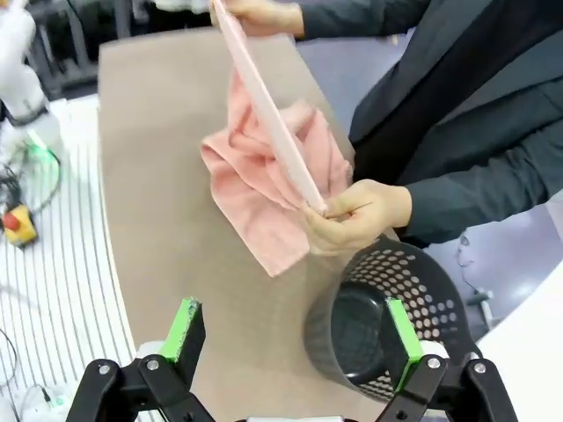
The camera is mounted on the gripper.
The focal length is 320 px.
point (x=407, y=280) distance from viewpoint: 52.7cm
farther of point (x=474, y=141) and point (x=427, y=198): point (x=474, y=141)
point (x=510, y=276)/point (x=112, y=124) closer to camera: point (x=112, y=124)
